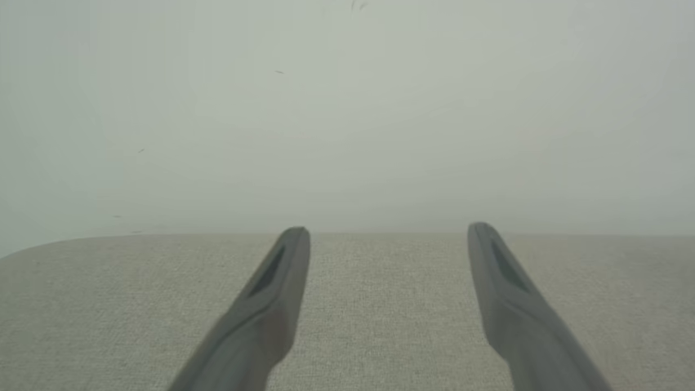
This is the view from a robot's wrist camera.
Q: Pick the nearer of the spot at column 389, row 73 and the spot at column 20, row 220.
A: The spot at column 389, row 73.
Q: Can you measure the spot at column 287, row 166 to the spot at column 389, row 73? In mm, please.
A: ~208 mm.
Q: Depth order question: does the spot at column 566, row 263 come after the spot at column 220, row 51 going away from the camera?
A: No.
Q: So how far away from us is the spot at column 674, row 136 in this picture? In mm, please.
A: ~585 mm.
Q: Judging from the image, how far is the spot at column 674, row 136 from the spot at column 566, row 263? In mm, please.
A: ~386 mm.
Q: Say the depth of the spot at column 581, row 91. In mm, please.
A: ~566 mm.
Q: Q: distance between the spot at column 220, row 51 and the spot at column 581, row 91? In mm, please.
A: ~523 mm.
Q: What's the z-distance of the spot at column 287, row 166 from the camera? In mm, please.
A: ~639 mm.
